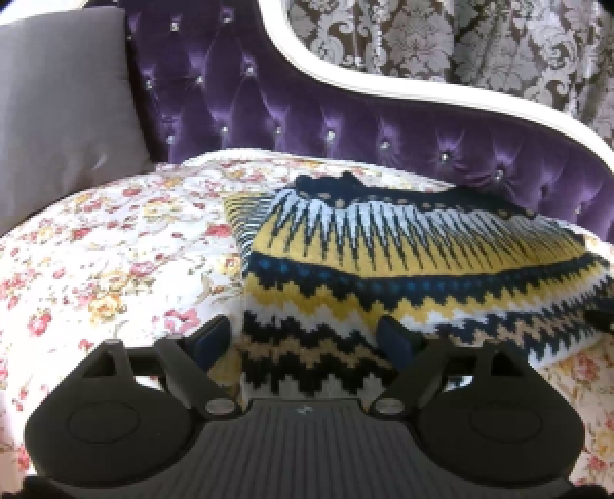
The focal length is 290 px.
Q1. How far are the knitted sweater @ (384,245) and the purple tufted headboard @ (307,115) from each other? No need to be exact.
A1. about 13 inches

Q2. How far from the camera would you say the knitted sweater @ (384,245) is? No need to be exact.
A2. about 8 inches

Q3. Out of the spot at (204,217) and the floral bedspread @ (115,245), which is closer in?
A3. the floral bedspread @ (115,245)

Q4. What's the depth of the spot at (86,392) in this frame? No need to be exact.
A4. about 2 inches

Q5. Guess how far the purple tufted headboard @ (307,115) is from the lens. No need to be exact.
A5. about 17 inches

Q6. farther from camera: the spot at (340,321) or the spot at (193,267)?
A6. the spot at (193,267)

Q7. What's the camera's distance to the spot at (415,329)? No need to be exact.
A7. about 6 inches

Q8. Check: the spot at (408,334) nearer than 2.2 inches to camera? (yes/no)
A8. no

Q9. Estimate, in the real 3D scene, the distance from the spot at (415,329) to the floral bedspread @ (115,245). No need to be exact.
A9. about 9 inches

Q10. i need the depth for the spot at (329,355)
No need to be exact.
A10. about 5 inches

